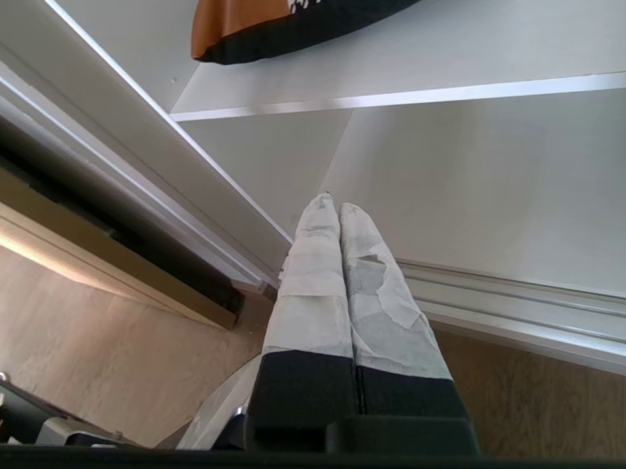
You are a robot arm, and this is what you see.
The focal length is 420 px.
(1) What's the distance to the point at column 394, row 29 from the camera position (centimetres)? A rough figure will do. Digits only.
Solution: 53
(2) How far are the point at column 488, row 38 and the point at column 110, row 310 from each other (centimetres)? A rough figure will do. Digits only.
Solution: 144
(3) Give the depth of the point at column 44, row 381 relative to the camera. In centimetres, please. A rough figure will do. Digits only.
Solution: 149
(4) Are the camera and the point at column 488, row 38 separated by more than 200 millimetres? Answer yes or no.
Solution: Yes.
